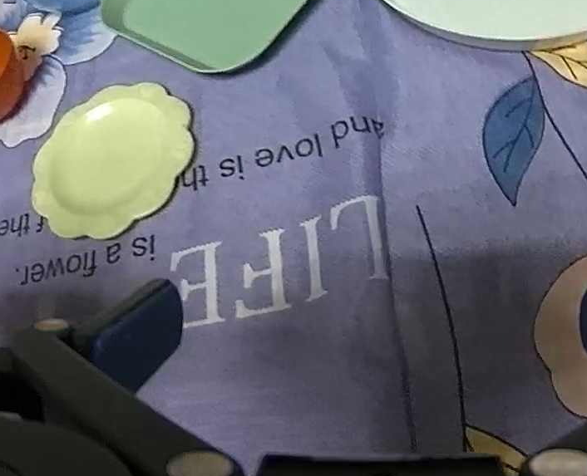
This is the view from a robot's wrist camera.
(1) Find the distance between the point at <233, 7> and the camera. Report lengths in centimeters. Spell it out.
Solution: thirty-five centimetres
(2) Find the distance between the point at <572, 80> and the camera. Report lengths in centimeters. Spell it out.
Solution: twenty-six centimetres
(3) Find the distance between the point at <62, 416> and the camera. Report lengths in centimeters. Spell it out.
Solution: seven centimetres
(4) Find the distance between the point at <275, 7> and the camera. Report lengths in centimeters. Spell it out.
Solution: thirty-four centimetres
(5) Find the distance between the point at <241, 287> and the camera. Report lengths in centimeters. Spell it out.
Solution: twenty-seven centimetres
